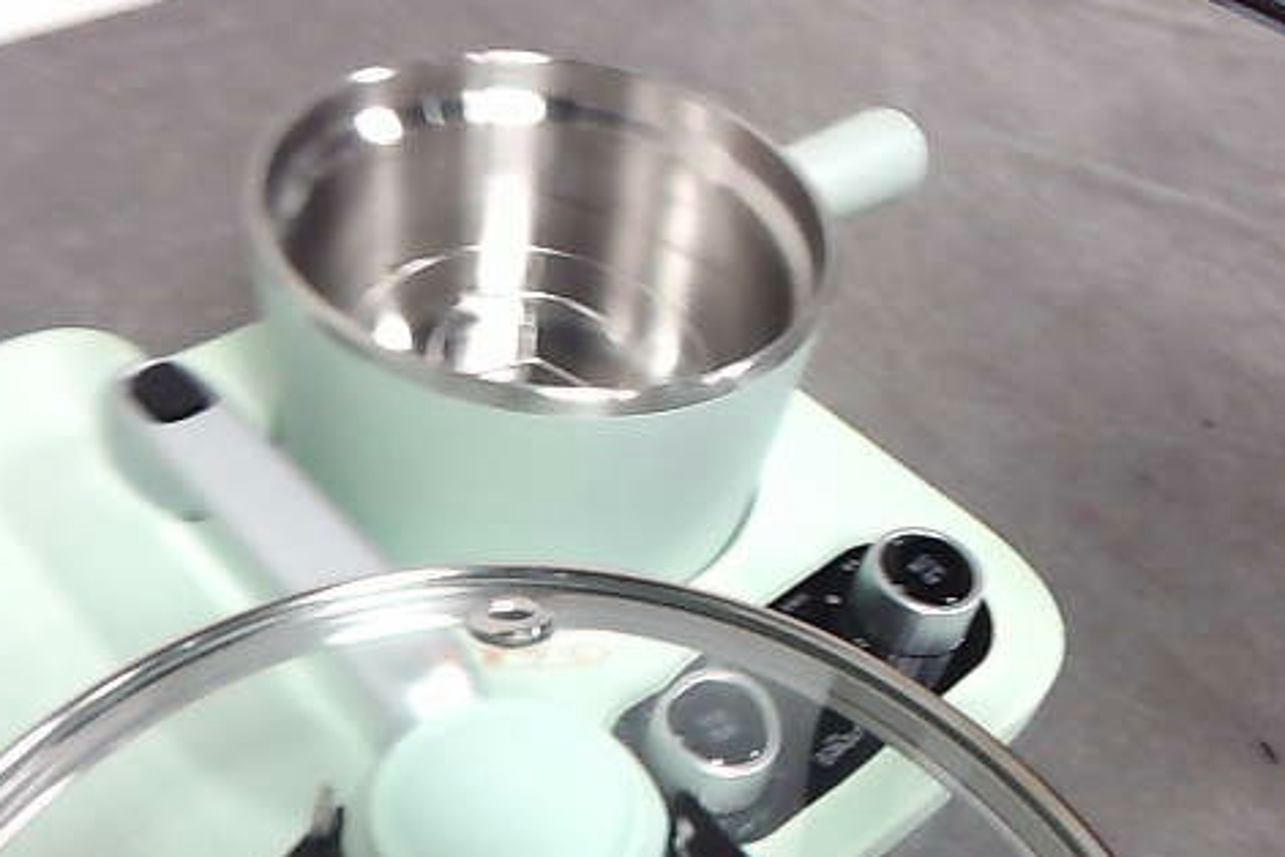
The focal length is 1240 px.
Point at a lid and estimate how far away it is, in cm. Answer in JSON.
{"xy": [497, 721], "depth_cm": 11.9}
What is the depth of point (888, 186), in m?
0.410
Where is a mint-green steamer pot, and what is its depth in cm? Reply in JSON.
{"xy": [538, 271], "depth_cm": 40.3}
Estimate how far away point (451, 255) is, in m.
0.396
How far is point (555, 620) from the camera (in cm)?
19.2
